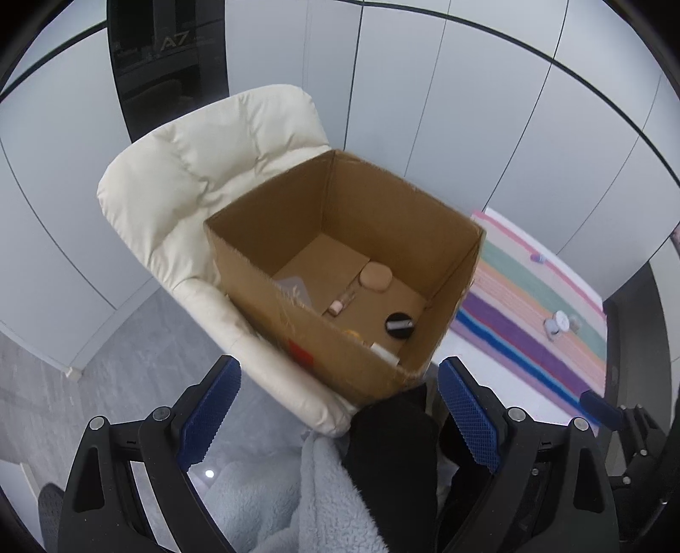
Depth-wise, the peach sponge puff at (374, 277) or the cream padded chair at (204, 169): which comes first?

cream padded chair

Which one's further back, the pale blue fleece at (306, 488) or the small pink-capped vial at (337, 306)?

small pink-capped vial

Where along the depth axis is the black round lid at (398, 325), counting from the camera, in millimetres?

471

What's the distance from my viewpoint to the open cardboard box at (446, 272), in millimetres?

451

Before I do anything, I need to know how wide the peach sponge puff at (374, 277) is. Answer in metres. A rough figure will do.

0.06

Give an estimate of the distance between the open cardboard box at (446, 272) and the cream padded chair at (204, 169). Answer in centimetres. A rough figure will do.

49

